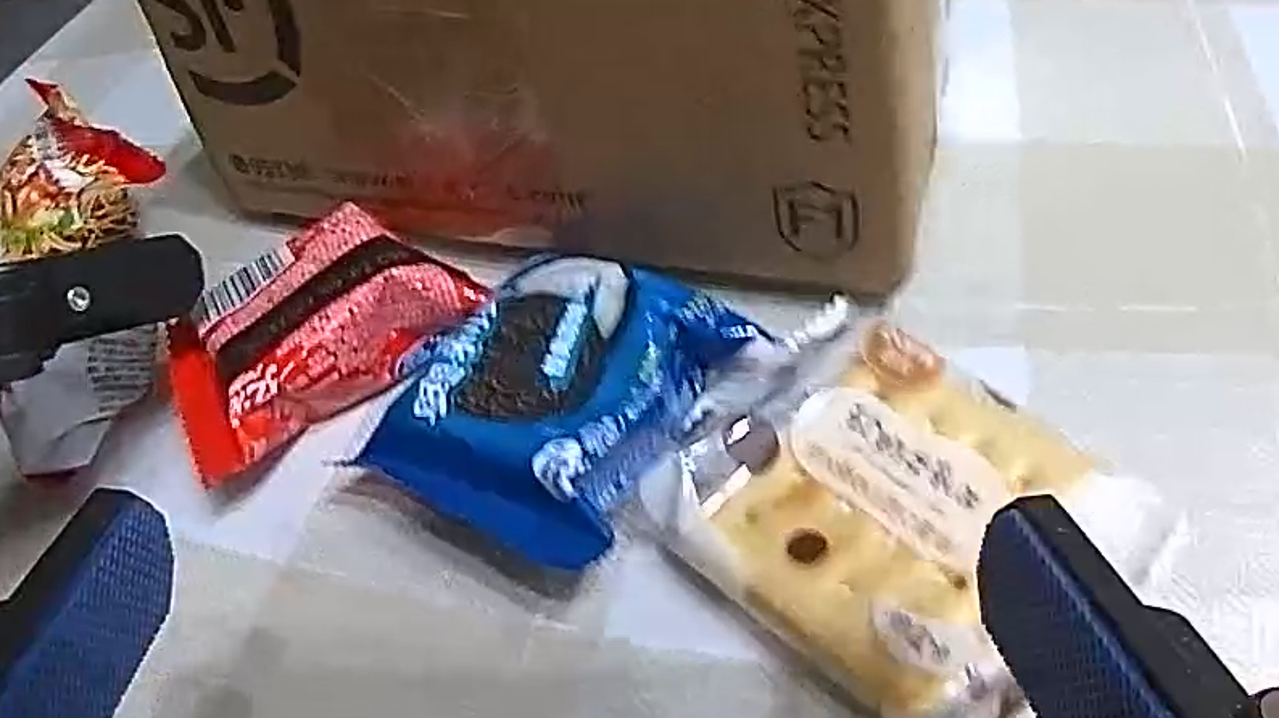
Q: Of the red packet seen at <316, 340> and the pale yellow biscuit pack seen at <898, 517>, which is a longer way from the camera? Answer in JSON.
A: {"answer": "red packet"}
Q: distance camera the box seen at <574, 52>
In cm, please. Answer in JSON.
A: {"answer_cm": 19.2}
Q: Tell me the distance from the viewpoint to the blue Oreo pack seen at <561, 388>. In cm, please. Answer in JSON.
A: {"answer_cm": 19.5}
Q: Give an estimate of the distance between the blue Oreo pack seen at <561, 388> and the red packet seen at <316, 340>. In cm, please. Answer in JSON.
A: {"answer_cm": 6.0}
